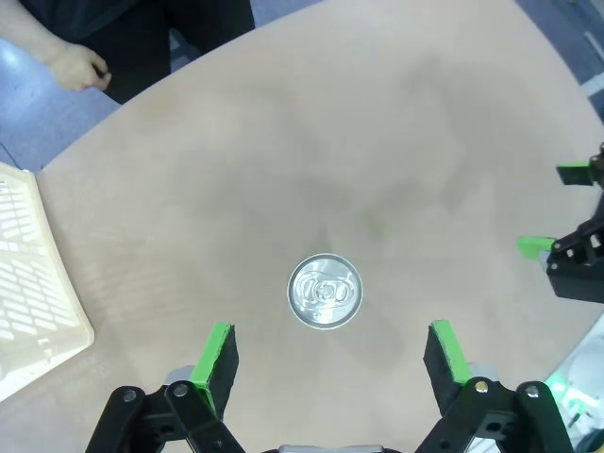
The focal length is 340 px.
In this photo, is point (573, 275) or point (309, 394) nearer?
point (573, 275)

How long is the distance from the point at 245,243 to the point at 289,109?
0.525 feet

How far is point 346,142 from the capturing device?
37.6 cm

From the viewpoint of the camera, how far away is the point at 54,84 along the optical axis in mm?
1284

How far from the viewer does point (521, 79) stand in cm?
39.7

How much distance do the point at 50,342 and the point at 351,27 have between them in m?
0.508

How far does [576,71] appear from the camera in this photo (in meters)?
1.391

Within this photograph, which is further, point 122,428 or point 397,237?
point 397,237

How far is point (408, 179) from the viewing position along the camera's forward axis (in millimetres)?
373

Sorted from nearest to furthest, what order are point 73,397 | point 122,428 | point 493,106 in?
point 122,428 → point 73,397 → point 493,106

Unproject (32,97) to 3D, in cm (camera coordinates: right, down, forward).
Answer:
(-138.3, -69.6, 127.2)

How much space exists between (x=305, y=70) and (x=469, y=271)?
0.309 metres

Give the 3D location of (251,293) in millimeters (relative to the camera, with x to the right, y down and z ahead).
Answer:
(-52, 64, 355)

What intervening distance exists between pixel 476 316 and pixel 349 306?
223 millimetres

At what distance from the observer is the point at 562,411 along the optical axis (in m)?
0.453

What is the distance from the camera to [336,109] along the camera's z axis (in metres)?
0.380

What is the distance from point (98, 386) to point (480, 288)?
47.5cm

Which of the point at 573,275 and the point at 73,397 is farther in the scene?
the point at 73,397

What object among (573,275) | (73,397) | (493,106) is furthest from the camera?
(493,106)

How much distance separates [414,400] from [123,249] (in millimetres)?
376

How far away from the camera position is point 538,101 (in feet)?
1.295

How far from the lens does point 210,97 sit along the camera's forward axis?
0.378 m

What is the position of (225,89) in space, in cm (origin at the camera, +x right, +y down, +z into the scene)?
(-9.1, -17.2, 38.0)
